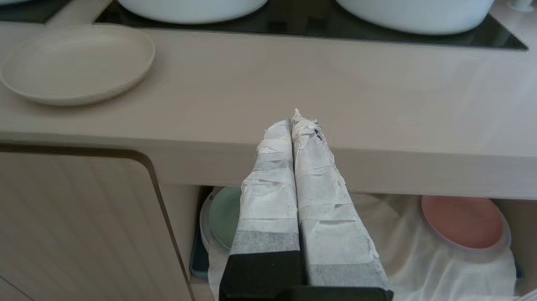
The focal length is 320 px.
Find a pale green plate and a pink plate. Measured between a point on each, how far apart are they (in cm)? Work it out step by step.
Pale green plate: at (224, 213), depth ≈ 77.1 cm
Pink plate: at (462, 221), depth ≈ 78.1 cm
Offset across the image ≈ 58.8 cm
Depth offset = 78.1 - 77.1 = 1.0 cm
Total distance = sqrt(offset across the image^2 + depth offset^2) = sqrt(58.8^2 + 1.0^2) = 58.8 cm
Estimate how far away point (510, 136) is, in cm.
40.6
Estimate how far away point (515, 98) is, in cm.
46.3
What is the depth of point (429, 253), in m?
0.73
